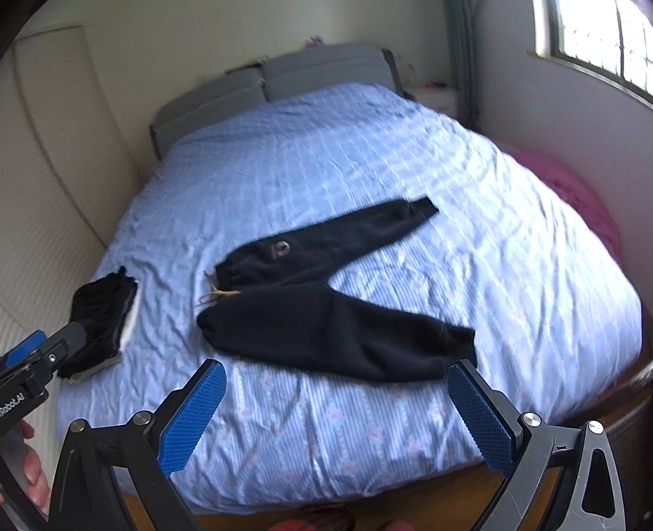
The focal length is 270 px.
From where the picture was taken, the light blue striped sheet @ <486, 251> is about 51.3 centimeters away.
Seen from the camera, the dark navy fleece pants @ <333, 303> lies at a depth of 49.0 centimeters.
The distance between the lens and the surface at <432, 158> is 80.3 centimeters.
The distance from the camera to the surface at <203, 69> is 157.6 centimeters.
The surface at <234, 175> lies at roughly 98.9 centimeters from the camera.
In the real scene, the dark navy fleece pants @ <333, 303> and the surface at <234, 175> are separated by 75.8 centimeters, point to point.
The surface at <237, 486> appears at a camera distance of 33.7 centimeters.
